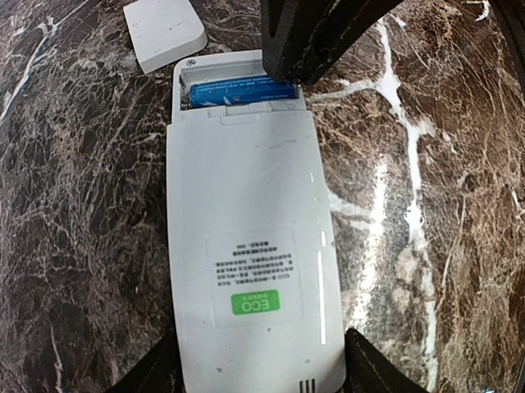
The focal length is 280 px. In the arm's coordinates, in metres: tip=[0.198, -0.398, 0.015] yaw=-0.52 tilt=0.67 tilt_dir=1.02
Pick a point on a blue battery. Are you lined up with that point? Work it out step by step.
Blue battery: pixel (254, 89)
Going straight down, the gripper lands at: (262, 346)
Gap right in the image ≈ -0.001 m
Gap up in the image ≈ 0.094 m
Image right, in the arm's axes = (cos(yaw), sin(yaw)) = (cos(-0.52), sin(-0.52)) = (0.868, -0.497)
Image up, in the arm's axes = (-sin(yaw), cos(yaw)) = (0.497, 0.868)
Move = gap right · image right + gap up · image up = -0.001 · (0.868, -0.497) + 0.094 · (0.497, 0.868) = (0.046, 0.082) m
Goal = tip + move = (0.198, -0.398) + (0.046, 0.082) = (0.244, -0.316) m
Distance to move = √(0.046² + 0.082²) = 0.094 m
Lined up (within 0.02 m)? 0.094 ≥ 0.02, so no
